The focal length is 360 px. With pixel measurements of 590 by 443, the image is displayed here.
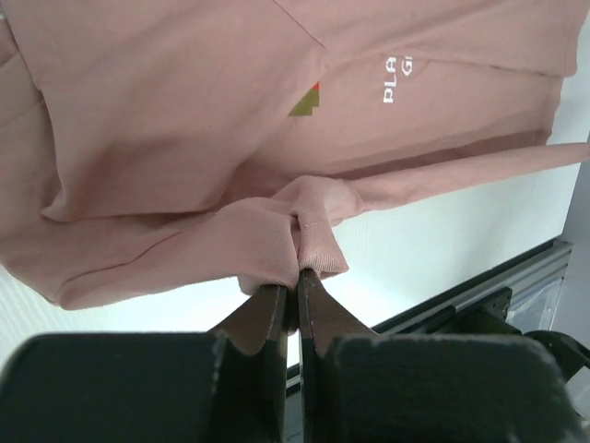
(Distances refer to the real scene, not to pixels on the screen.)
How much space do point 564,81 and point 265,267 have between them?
55.7 centimetres

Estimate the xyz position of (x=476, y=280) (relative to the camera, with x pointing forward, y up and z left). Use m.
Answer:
(0.523, -0.070, -0.274)

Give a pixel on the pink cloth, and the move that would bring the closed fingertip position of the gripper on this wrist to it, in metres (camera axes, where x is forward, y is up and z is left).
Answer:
(295, 242), offset (-0.014, 0.013, -0.003)

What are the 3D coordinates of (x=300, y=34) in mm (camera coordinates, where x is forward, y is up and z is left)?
(261, 146, -7)

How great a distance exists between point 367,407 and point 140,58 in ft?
0.806

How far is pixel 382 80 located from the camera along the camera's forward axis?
0.303 meters

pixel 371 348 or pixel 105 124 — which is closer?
pixel 371 348

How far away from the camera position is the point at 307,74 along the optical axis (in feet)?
0.896

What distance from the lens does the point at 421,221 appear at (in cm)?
40.7

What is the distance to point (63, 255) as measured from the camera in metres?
0.225

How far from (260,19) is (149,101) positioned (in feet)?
0.312

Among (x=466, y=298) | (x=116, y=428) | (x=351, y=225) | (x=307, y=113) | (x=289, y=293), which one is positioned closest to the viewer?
(x=116, y=428)

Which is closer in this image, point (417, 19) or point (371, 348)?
point (371, 348)

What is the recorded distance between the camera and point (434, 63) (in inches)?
12.77

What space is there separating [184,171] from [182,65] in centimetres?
6.9

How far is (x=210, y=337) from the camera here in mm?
35

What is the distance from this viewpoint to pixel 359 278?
0.386 metres

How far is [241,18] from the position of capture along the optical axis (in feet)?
0.782
